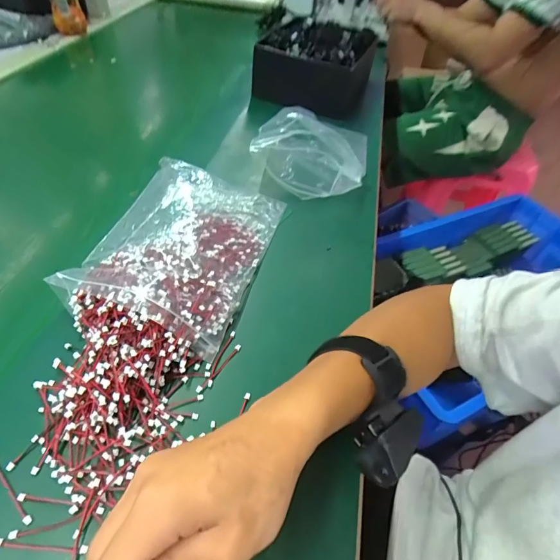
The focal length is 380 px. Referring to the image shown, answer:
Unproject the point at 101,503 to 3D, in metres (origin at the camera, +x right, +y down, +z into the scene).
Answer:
(-0.122, 0.152, 0.260)

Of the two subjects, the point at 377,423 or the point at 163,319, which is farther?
the point at 163,319

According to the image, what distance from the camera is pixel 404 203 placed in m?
1.23

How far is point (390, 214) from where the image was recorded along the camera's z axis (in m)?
1.22

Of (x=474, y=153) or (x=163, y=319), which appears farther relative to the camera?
(x=474, y=153)

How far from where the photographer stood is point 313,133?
0.50 metres

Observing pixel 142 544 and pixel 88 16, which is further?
pixel 88 16

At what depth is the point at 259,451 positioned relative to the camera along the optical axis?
0.20 m

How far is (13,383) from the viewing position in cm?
41.0

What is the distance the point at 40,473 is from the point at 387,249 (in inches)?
30.29

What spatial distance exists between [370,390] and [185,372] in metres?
0.16

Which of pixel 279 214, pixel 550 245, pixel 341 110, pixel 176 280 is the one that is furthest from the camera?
pixel 550 245

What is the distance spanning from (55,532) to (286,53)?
2.444 feet

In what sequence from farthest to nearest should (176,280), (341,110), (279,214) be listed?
(341,110) > (279,214) > (176,280)

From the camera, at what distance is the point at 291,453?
0.21 m

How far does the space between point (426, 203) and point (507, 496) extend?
3.749 feet

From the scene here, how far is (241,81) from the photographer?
2.423 ft

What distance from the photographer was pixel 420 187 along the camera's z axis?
4.132ft

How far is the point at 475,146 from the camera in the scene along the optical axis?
1.12m

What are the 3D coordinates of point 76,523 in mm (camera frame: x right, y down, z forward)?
(-133, 160, 251)

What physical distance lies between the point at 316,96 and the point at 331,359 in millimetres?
684

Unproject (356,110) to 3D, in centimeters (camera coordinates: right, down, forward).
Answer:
(16.5, -36.5, 82.2)

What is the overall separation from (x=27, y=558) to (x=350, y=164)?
1.695 feet
